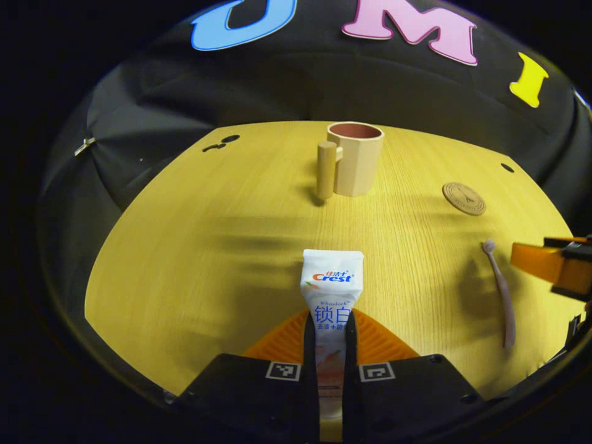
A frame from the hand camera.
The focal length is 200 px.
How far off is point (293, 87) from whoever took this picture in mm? Maybe 417 millimeters.
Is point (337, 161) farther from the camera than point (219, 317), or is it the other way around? I'd go with point (337, 161).
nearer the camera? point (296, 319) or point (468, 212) Point (296, 319), by the look of it.
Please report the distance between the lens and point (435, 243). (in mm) Estimated at 208 millimeters.
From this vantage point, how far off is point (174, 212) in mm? About 301 millimeters from the camera.
